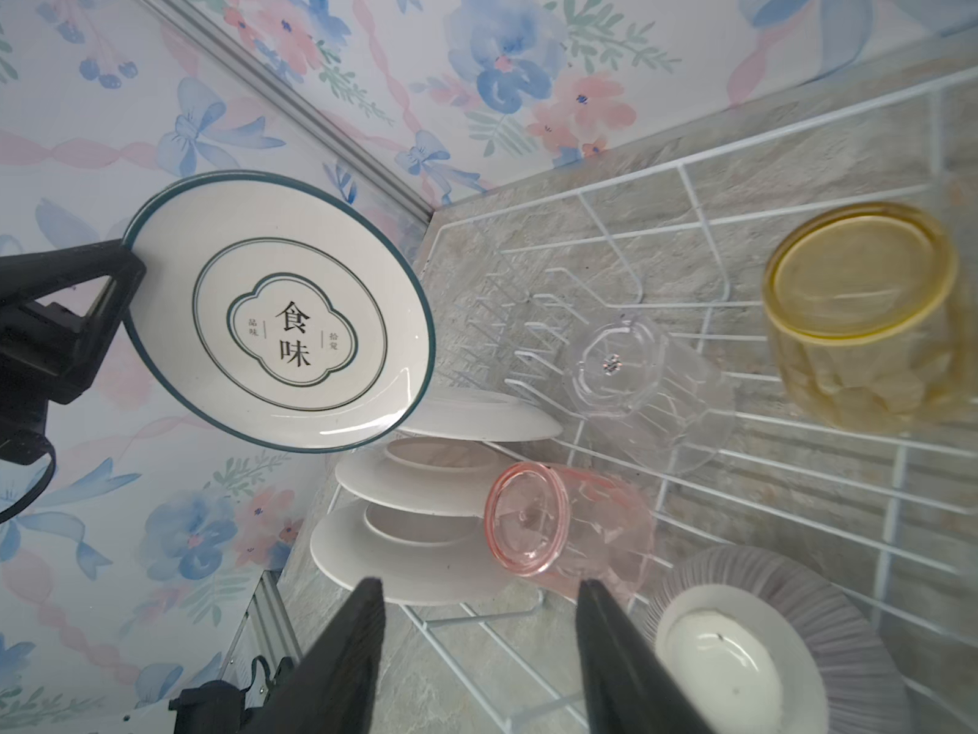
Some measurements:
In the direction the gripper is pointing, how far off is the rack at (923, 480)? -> 103 mm.
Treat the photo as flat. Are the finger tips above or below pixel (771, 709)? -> Above.
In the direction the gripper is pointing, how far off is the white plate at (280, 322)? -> 176 mm.
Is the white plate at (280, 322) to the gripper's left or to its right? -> Left.
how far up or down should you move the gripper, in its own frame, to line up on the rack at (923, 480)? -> Down 59 mm.
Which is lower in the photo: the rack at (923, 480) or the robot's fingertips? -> The robot's fingertips.
